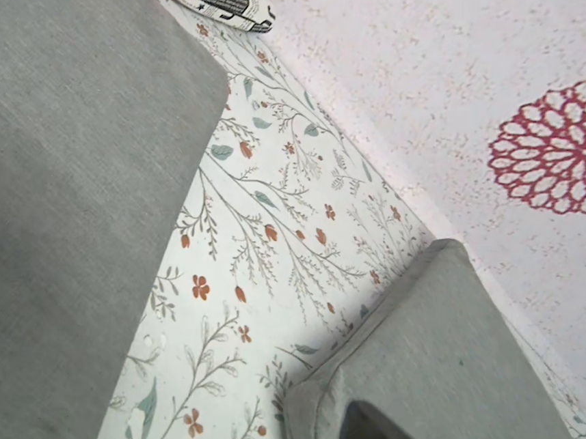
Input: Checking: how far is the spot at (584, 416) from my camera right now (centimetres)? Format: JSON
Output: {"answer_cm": 81.6}
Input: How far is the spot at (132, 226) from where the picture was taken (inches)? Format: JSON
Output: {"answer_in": 9.3}
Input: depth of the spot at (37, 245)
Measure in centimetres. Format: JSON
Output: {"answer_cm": 18.5}
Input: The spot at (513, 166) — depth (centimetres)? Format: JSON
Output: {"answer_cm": 66.3}
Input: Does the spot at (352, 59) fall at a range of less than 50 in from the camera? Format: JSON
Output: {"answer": true}
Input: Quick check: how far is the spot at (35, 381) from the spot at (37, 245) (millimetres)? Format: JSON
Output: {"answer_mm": 53}
